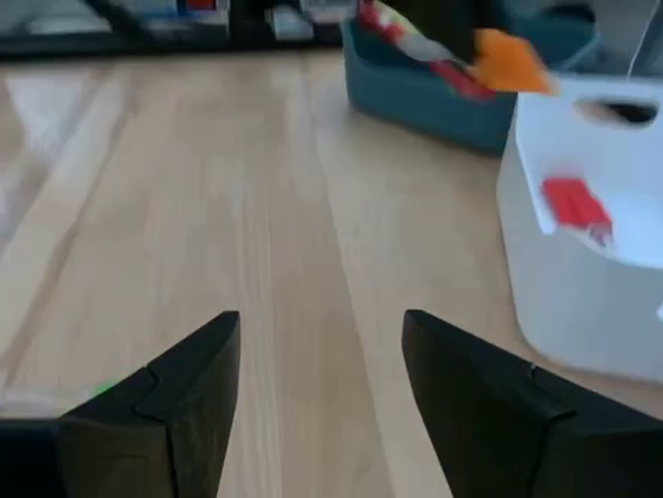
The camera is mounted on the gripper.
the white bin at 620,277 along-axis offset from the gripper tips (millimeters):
61
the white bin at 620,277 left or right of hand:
right
